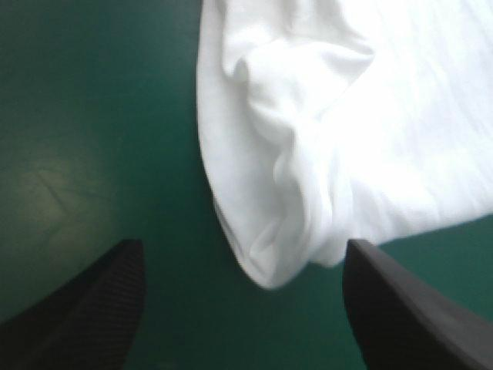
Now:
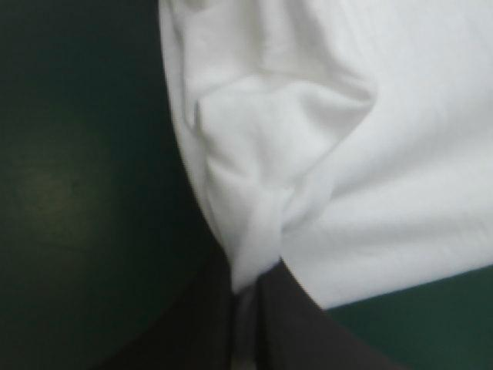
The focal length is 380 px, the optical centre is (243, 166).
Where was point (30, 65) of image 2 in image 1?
[82, 35]
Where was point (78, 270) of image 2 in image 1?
[120, 221]
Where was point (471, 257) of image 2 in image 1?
[470, 210]
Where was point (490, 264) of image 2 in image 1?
[487, 218]
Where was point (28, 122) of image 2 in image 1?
[79, 85]
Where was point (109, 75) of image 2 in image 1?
[152, 44]
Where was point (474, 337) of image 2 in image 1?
[473, 286]
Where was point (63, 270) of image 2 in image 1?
[106, 220]
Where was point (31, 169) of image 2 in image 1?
[80, 128]
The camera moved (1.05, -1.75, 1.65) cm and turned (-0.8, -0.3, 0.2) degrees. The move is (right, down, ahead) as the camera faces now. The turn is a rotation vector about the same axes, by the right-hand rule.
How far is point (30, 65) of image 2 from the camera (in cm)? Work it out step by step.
Same point in image 1: (82, 35)
Lens distortion: small
Without the rotation = (82, 35) rotated by (0.8, 0.3, -0.2) degrees = (83, 30)
Parallax in x = 83 − 30 = 53 px
Pixels from centre = 83 − 243 = -160 px
Depth = (focal length × move right − pixels from centre × move ahead) / parallax = (380 × 1.05 − (-160) × 1.65) / 53 = (399 − (-264)) / 53 = 663 / 53 = 12.5 cm
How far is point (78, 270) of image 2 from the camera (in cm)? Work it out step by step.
Same point in image 1: (120, 221)
Lens distortion: small
Without the rotation = (120, 221) rotated by (0.8, 0.3, -0.2) degrees = (123, 216)
Parallax in y = 216 − 270 = -54 px
Pixels from centre = 216 − 166 = 50 px
Depth = (focal length × move down − pixels from centre × move ahead) / parallax = (380 × (-1.75) − 50 × 1.65) / (-54) = (-665 − 82.5) / (-54) = -747.5 / (-54) = 13.8 cm
